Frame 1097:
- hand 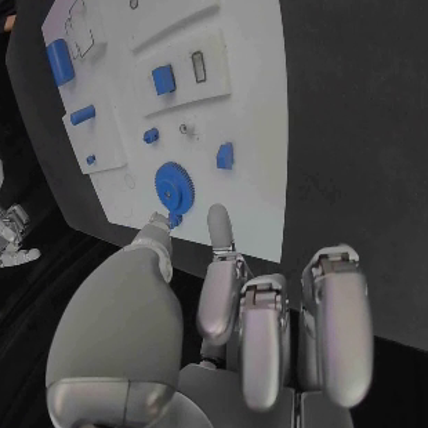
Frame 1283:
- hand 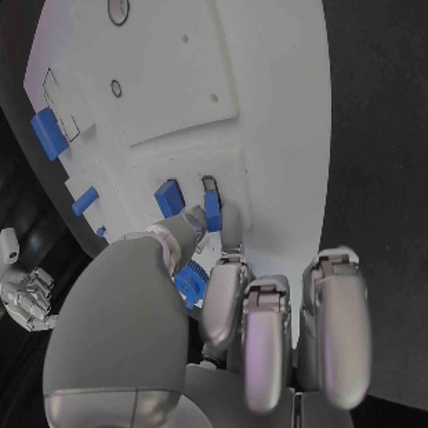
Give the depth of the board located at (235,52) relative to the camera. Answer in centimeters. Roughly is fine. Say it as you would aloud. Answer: Nine centimetres
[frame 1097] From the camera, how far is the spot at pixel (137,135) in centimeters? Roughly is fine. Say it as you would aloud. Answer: Twenty-four centimetres
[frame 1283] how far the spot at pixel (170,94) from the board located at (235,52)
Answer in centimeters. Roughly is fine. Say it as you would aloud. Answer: Four centimetres
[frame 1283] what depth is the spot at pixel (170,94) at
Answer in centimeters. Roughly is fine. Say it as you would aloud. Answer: Eleven centimetres
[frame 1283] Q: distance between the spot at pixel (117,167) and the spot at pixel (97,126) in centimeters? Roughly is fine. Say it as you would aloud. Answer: Four centimetres
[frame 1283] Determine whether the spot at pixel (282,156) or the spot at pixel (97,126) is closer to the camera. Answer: The spot at pixel (282,156)
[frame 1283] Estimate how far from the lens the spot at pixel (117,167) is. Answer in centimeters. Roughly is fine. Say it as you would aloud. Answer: Nineteen centimetres
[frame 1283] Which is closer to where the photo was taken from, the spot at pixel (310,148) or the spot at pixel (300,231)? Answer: The spot at pixel (310,148)
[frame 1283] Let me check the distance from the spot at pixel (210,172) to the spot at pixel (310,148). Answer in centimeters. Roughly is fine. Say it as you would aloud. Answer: Six centimetres
